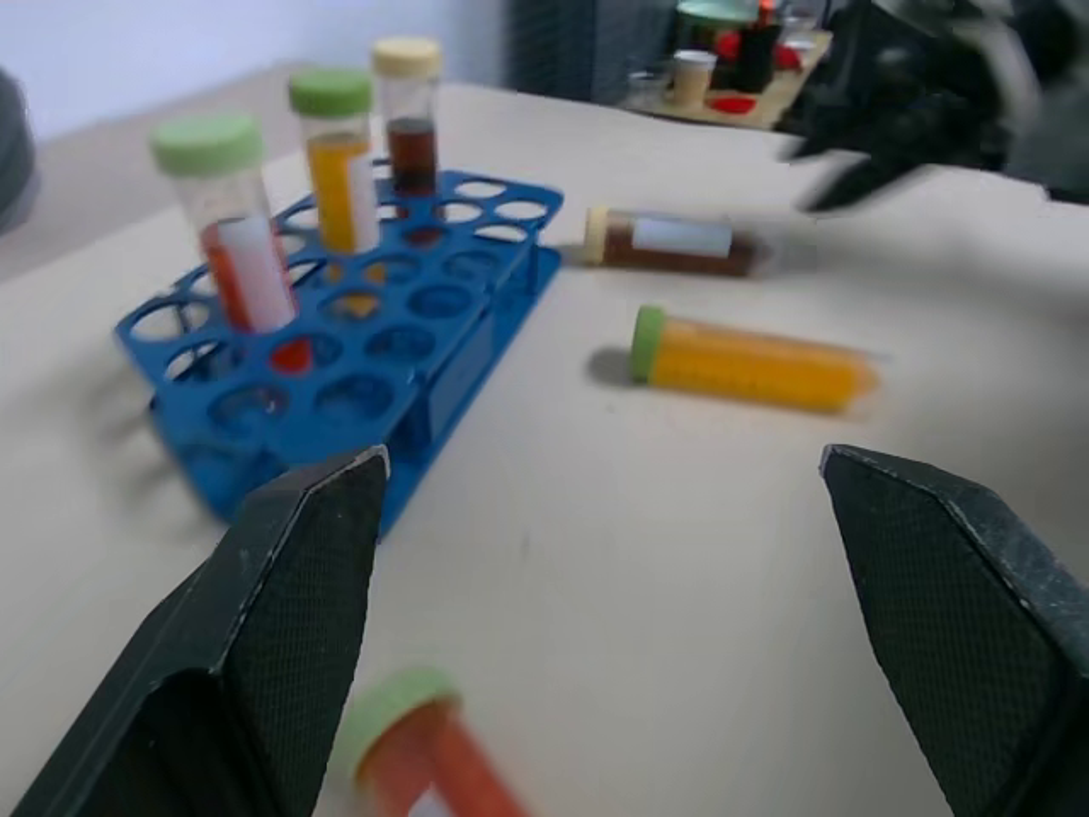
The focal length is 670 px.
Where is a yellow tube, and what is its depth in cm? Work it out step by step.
Pixel: (689, 356)
Opposite edges: (634, 341), (868, 393)
Size in pixels = √((868 - 634)² + (393 - 341)²) = 240 px
Physical size ≈ 10.7 cm
Depth = focal length × physical size / size in pixels = 670 × 10.7 / 240 = 29.9 cm
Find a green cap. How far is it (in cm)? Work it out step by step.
Pixel: (194, 145)
Opposite edges: (152, 149), (261, 142)
Size in pixels = √((261 - 152)² + (149 - 142)²) = 109 px
Physical size ≈ 3.5 cm
Depth = focal length × physical size / size in pixels = 670 × 3.5 / 109 = 21.5 cm
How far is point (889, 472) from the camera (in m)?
0.084
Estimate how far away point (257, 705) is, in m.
0.062
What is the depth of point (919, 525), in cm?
7.5
